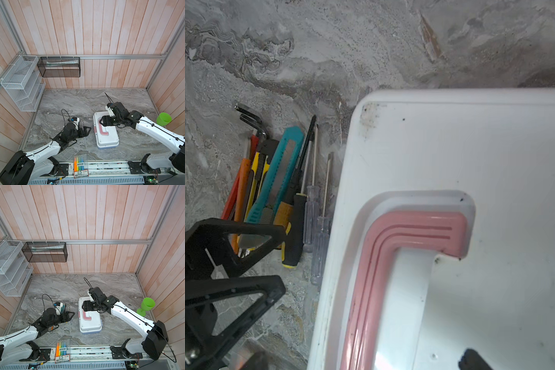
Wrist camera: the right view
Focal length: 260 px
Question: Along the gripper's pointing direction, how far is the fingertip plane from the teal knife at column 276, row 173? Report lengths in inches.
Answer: 10.0 inches

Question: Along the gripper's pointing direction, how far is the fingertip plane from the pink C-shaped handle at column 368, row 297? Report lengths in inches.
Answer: 2.0 inches

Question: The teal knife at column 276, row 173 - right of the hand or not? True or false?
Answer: false

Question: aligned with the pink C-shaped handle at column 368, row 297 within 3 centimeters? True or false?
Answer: true

